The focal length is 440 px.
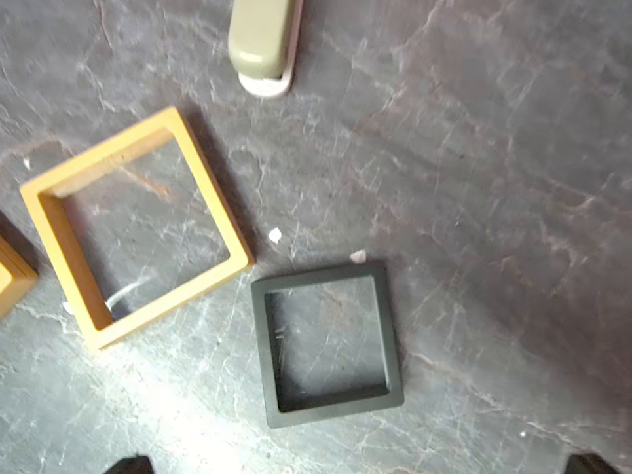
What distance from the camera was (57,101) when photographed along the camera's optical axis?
265 millimetres

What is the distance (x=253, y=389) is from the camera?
9.65 inches

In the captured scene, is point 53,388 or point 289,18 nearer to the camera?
point 289,18

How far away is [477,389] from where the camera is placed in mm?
237

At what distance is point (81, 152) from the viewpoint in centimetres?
24.1

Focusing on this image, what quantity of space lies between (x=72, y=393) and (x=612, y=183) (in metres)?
0.322

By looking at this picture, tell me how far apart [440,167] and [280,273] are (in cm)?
10.8

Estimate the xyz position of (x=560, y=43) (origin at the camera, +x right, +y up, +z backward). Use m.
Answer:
(0.146, 0.108, -0.251)

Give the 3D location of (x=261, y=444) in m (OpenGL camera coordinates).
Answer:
(-0.029, -0.105, -0.242)

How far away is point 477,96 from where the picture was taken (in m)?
0.251

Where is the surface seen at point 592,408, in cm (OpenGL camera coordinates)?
(15.3, -8.8, -23.2)

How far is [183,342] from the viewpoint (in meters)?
0.249

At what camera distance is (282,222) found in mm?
252

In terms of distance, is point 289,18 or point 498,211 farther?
point 498,211

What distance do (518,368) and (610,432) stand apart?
6.0 cm

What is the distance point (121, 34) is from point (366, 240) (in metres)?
0.182

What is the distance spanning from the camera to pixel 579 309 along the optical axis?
237mm

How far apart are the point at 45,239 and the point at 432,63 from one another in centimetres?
23.0

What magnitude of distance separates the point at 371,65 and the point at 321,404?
179mm

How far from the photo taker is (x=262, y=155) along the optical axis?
0.256 meters

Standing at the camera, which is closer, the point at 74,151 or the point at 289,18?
the point at 289,18
